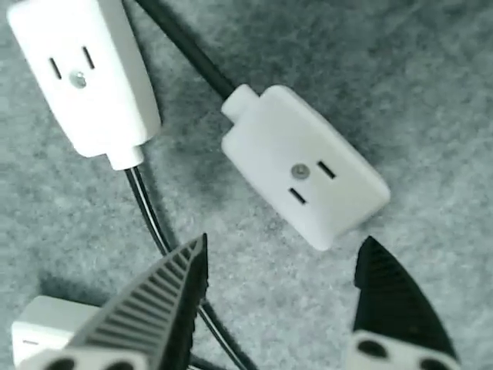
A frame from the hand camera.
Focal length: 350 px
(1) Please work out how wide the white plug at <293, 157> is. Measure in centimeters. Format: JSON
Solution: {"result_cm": 3.2}
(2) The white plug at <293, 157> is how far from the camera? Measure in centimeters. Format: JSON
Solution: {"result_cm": 11.1}
